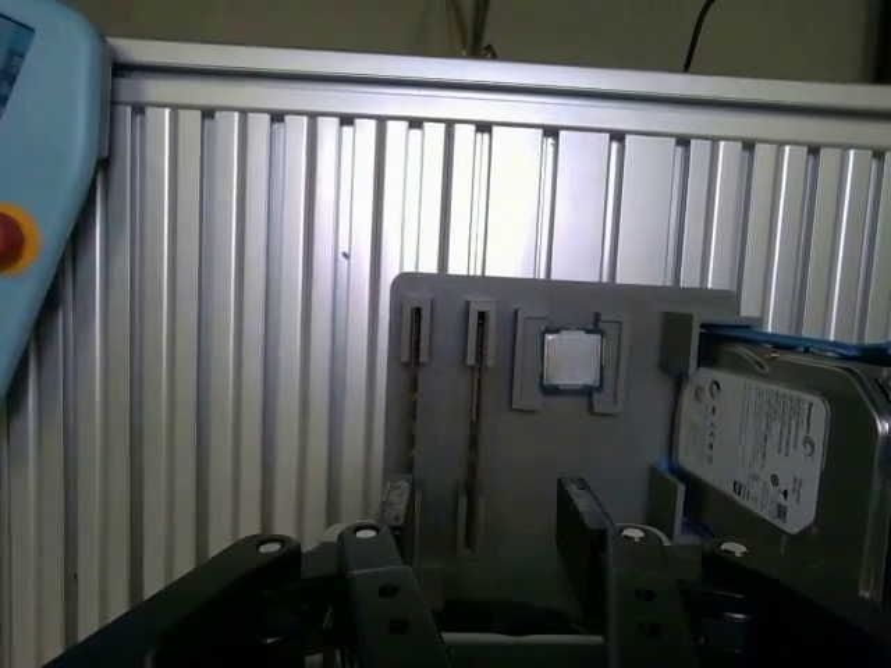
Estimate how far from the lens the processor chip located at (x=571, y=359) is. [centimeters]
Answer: Maybe 31.1 centimeters.
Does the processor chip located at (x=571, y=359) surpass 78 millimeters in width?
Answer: no
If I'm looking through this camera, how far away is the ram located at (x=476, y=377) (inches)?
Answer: I'd estimate 12.4 inches.
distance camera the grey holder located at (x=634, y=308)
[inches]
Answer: Roughly 12.6 inches.
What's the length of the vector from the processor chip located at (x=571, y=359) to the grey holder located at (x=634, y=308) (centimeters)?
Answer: The distance is about 5.0 centimeters.
